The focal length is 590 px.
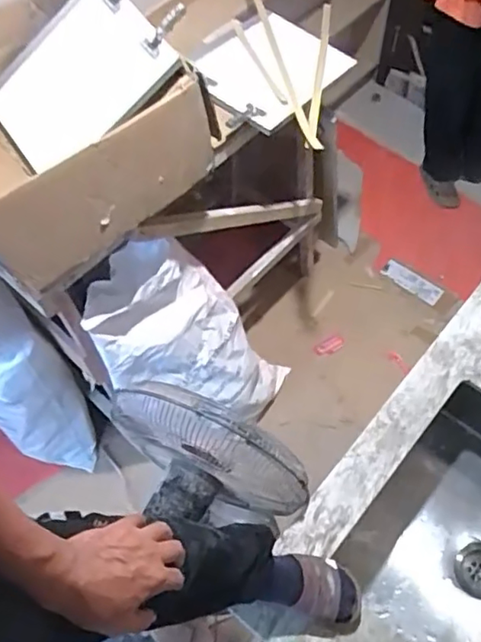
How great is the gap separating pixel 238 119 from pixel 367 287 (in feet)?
3.448

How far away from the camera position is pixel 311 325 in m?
2.336

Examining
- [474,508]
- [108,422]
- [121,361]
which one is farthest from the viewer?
[108,422]

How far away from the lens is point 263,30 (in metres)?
1.723

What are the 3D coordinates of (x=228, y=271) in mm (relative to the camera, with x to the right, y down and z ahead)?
(-30, -144, 1820)

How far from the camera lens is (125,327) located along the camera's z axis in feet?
5.293

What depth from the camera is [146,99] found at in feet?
4.357

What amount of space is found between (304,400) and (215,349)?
65.5 centimetres

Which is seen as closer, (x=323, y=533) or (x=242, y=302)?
(x=323, y=533)

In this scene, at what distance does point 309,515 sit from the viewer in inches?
42.50

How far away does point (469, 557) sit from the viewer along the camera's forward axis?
1.239m

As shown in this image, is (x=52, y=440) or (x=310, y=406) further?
(x=310, y=406)

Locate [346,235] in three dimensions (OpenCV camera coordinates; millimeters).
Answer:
(445, -347, 2451)

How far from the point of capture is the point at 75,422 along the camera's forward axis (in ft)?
6.553

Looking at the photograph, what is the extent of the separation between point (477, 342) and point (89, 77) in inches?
41.07

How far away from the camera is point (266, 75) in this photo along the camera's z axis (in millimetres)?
1665

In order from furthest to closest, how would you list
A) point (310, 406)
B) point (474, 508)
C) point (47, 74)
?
point (310, 406) > point (47, 74) > point (474, 508)

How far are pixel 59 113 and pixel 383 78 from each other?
5.562 feet

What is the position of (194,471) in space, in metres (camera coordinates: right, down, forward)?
(-0.157, 0.529, 2.043)

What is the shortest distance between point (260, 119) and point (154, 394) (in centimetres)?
88.7

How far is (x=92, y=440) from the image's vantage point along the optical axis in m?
2.072

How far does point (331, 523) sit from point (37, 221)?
85.5cm

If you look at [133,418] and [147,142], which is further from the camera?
[133,418]
